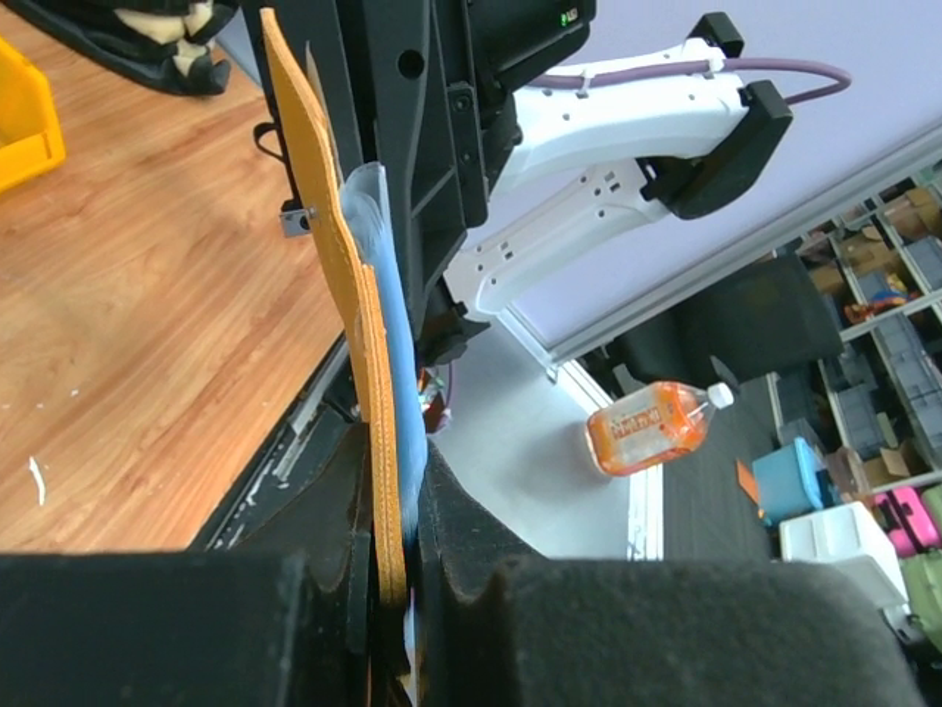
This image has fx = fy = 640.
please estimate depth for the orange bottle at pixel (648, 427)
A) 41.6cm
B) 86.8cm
B
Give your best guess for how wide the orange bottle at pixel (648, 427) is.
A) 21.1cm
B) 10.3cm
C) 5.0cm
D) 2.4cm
B
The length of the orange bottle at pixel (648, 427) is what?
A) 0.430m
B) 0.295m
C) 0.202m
C
